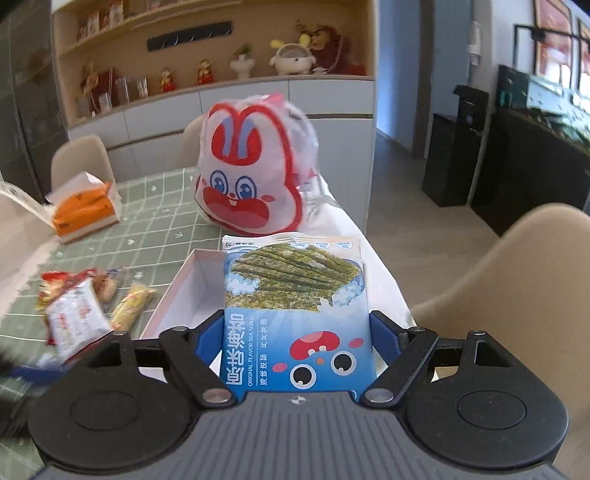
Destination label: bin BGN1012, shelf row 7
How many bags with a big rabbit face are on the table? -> One
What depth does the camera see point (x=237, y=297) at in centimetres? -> That's 12.7 cm.
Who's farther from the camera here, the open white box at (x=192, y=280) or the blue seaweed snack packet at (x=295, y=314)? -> That would be the open white box.
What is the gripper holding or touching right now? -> It is holding a blue snack packet with a cartoon face on it.
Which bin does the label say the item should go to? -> Bin BGN1012
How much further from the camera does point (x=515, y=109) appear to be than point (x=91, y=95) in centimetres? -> Point (x=515, y=109) is 22.0 cm farther back.
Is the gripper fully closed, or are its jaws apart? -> The gripper is open partway, with its jaws apart around a packet.
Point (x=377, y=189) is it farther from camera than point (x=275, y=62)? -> Yes
